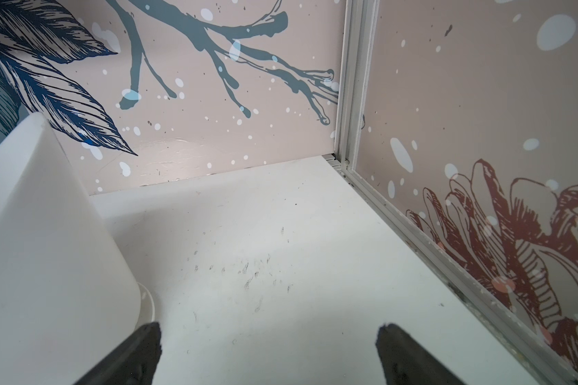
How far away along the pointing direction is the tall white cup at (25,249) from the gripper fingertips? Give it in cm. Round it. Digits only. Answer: 4
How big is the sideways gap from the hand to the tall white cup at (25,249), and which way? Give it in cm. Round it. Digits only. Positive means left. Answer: 13
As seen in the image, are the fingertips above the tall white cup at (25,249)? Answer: no
